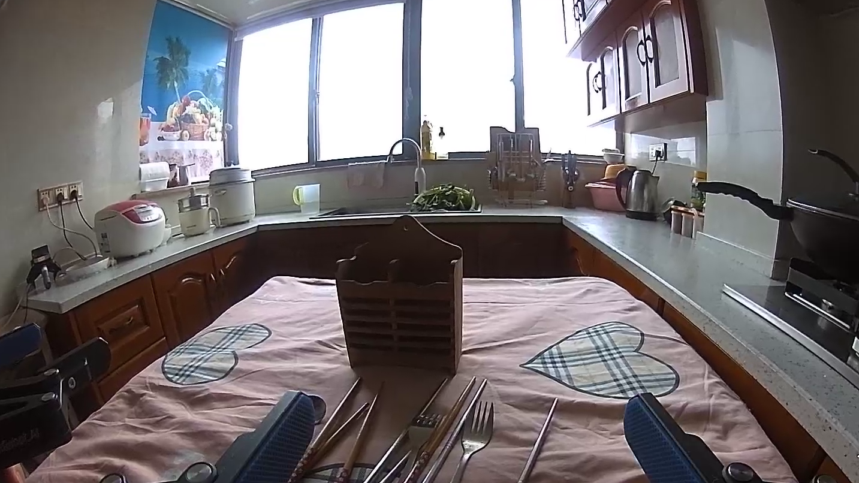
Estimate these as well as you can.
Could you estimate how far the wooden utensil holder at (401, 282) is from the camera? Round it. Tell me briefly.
Looks like 0.42 metres.
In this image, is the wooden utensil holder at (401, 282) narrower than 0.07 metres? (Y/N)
N
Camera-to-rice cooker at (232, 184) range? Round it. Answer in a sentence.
The depth is 1.54 metres.
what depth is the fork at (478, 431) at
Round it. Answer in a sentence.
Its depth is about 0.33 metres.
